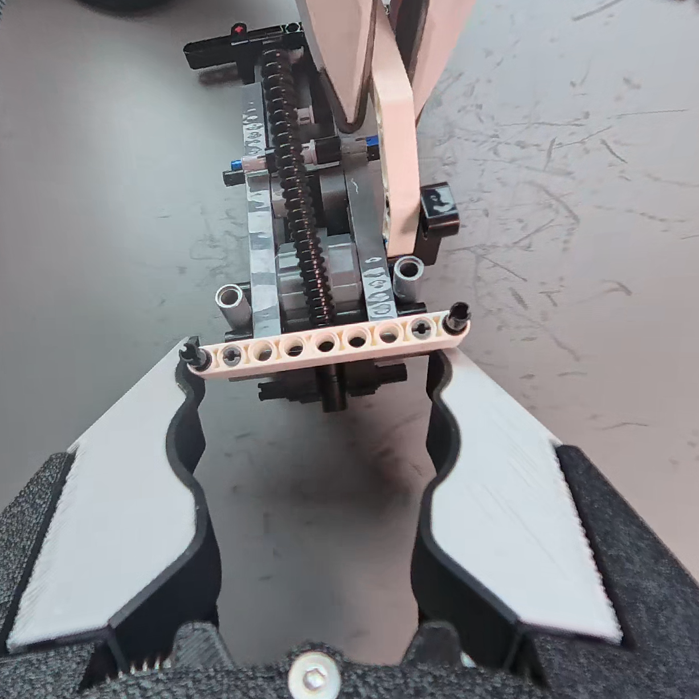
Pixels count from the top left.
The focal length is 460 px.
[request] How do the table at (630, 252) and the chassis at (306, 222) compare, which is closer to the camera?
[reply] chassis
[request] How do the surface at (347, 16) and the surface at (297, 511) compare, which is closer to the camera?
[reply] surface at (347, 16)
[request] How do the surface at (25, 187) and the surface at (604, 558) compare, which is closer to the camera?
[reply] surface at (604, 558)
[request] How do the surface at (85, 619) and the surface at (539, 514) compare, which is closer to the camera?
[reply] surface at (85, 619)
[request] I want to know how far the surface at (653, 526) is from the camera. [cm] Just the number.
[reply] 15.3
